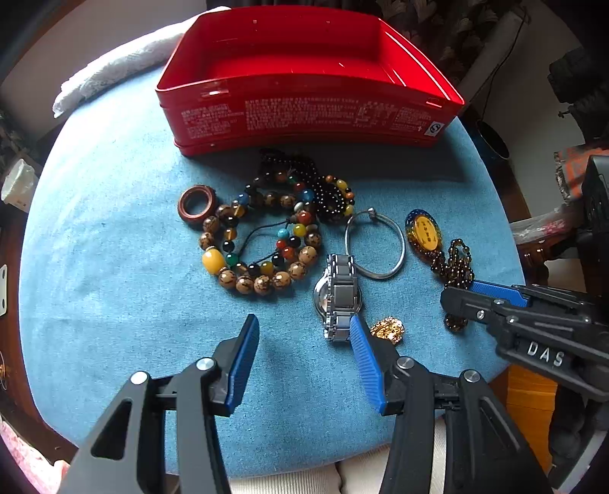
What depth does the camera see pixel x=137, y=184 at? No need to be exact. 0.15 meters.
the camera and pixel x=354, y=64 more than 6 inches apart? Yep.
